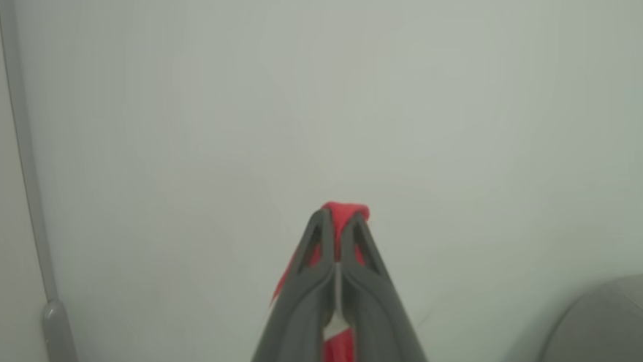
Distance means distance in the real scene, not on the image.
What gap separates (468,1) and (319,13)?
0.661 feet

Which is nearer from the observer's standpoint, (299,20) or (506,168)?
(299,20)

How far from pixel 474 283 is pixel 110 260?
1.961 ft

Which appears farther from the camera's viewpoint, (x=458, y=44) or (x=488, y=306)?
(x=488, y=306)

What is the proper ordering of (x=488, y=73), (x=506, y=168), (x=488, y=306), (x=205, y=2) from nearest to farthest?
(x=205, y=2)
(x=488, y=73)
(x=506, y=168)
(x=488, y=306)

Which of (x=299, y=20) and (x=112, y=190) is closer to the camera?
(x=299, y=20)

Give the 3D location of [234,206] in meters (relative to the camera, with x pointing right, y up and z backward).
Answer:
(-0.127, -0.038, -0.537)

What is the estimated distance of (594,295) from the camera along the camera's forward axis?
601mm

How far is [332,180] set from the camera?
1.758ft

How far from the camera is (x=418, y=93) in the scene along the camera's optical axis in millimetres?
499

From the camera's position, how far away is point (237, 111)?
0.49 meters

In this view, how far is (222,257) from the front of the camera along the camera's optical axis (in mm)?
565

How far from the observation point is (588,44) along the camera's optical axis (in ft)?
1.61

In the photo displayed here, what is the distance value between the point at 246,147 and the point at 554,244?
55.6 centimetres

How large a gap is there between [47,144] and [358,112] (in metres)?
0.41

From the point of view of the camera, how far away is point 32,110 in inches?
18.02

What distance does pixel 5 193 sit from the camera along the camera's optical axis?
425mm

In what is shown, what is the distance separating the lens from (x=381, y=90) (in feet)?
1.62

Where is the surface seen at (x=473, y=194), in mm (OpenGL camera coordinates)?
(246, -23, -565)

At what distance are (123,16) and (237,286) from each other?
0.41m

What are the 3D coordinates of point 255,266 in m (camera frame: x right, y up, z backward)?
(-0.103, -0.135, -0.577)

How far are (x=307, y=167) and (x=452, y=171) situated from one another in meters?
0.23

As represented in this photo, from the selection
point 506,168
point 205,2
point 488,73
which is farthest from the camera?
point 506,168
